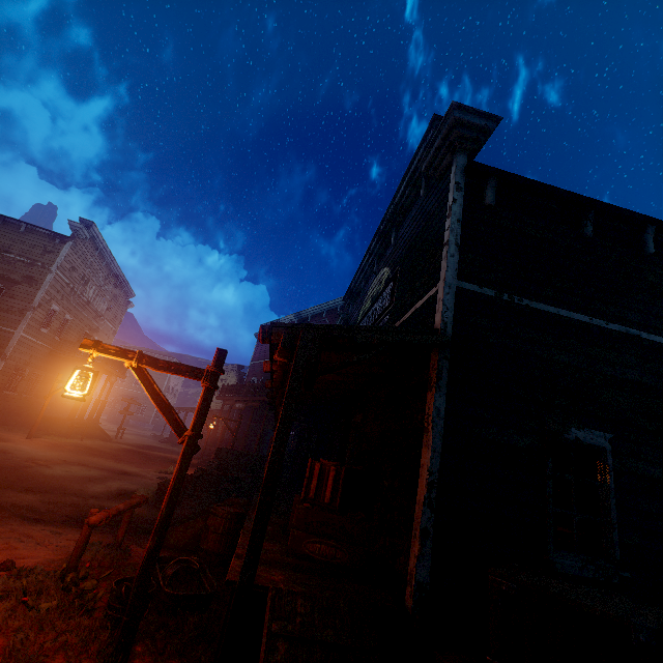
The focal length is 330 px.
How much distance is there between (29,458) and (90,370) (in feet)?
40.0

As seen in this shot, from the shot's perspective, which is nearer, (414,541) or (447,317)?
(414,541)

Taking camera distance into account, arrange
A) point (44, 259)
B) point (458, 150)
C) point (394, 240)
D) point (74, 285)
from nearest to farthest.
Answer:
point (458, 150) < point (394, 240) < point (44, 259) < point (74, 285)

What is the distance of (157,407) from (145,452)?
2170 centimetres

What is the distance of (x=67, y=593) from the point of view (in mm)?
4066

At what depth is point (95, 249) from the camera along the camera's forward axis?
23.2 m

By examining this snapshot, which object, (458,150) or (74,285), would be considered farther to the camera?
(74,285)

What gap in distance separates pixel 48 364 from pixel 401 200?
24995 mm

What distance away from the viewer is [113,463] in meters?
14.9

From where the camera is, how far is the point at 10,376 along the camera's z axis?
18.4 m

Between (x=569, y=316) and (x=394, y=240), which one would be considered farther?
(x=394, y=240)

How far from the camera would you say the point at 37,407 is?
22.2 m

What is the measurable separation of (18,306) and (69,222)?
18.5 feet

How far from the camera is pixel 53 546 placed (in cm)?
557

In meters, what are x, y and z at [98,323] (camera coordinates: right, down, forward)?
(-19.27, -0.64, 27.47)

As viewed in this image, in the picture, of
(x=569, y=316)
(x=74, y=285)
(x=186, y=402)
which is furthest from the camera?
(x=186, y=402)

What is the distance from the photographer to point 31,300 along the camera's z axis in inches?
728

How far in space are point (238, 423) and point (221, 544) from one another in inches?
511

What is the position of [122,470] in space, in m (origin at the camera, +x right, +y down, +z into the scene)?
(-8.60, 5.74, 13.66)

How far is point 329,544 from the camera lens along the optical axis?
4.45 m

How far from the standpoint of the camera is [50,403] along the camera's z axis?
23.8 metres

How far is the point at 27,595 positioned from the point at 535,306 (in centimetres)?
757

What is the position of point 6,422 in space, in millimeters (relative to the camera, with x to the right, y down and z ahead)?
(-19027, 5311, 19422)
